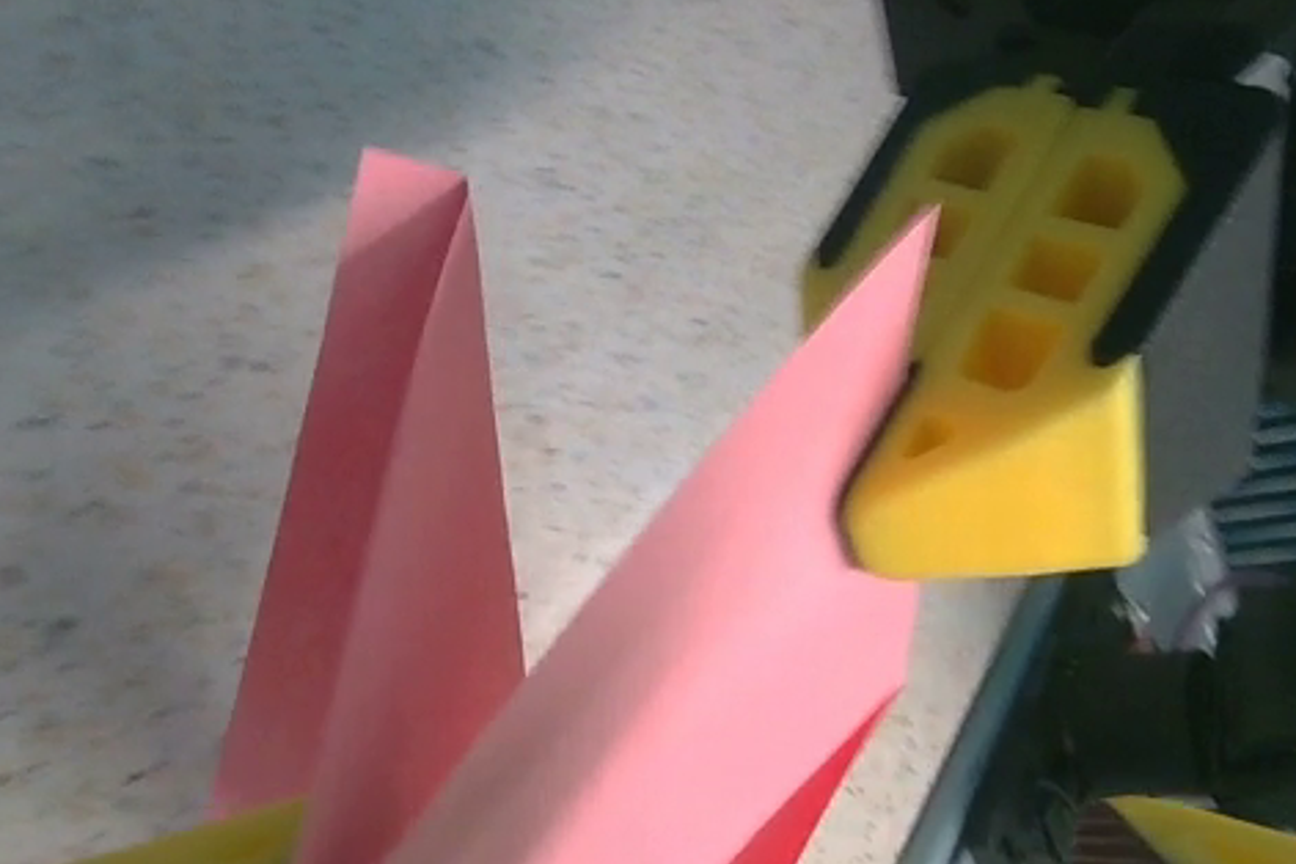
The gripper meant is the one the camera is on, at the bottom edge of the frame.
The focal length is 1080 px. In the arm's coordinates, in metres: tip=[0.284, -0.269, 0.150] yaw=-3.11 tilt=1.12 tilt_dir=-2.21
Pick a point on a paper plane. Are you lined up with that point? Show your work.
Paper plane: pixel (639, 733)
Going straight down, the gripper lands at: (77, 816)
Gap right in the image ≈ -0.005 m, ignoring height (the point only appears right of the landing spot because of the viewpoint)
Gap up in the image ≈ 0.010 m
Image right, in the arm's axes = (cos(yaw), sin(yaw)) = (cos(-3.11), sin(-3.11)) = (-1.000, -0.032)
Image up, in the arm's axes = (-sin(yaw), cos(yaw)) = (0.032, -1.000)
Move = gap right × image right + gap up × image up = -0.005 × (-1.000, -0.032) + 0.010 × (0.032, -1.000) = (0.005, -0.010) m
Target = tip + move = (0.284, -0.269) + (0.005, -0.010) = (0.289, -0.279) m
Length of the move = √(0.005² + (-0.010)²) = 0.011 m
Lined up (within 0.02 m)? 0.011 < 0.02, so yes
